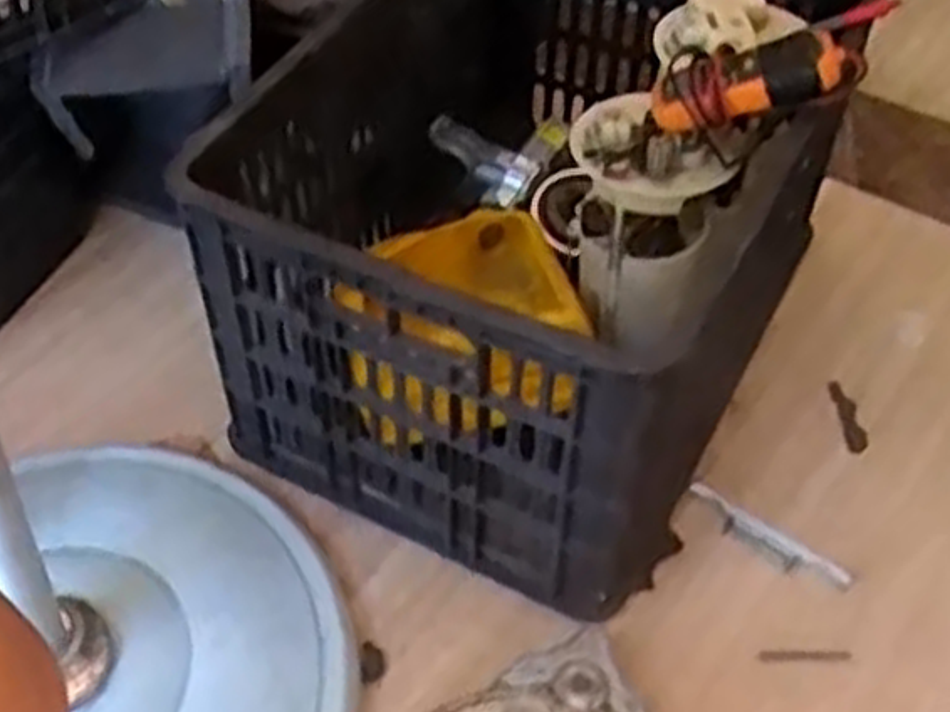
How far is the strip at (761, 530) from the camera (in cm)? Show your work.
Edge pixels: (688, 490), (848, 589)
True size ≈ 13.5 cm
Size in pixels = √((848 − 688)² + (589 − 490)²) = 188 px
Focal length ≈ 1210 px
Depth = focal length × true size ÷ size in pixels = 1210 × 13.5 ÷ 188 = 86.9 cm
